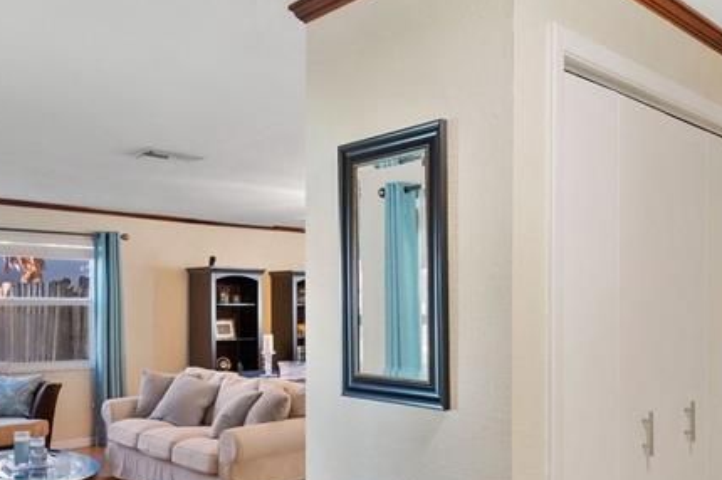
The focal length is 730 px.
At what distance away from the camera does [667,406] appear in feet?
7.35

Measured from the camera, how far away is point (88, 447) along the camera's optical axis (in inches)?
298

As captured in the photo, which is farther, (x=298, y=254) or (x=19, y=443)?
(x=298, y=254)

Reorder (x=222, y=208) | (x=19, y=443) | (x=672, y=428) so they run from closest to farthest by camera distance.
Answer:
(x=672, y=428) < (x=19, y=443) < (x=222, y=208)

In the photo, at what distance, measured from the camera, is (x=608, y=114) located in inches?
81.8

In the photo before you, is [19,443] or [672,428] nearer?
[672,428]

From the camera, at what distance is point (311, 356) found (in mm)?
2315

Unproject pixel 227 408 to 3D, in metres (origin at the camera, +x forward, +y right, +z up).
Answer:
(5.17, -0.89, -1.18)

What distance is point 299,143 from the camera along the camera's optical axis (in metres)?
4.57

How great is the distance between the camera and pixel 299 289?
879 cm

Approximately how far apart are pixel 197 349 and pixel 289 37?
19.4 ft

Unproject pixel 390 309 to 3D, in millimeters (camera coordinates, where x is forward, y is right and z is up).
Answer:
(2046, 94, -200)

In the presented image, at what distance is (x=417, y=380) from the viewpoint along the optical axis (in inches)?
76.6

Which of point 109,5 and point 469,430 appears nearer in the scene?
point 469,430

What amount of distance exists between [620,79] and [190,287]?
270 inches

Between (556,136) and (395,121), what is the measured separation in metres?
0.46

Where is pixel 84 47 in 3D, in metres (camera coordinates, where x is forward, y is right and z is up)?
(3.02, -1.02, 0.72)

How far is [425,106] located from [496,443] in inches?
35.6

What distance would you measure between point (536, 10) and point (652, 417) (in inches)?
49.8

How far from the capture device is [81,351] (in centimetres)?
784

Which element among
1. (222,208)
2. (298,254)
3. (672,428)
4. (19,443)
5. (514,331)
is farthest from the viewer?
(298,254)

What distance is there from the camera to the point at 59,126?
169 inches

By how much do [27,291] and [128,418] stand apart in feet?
6.67
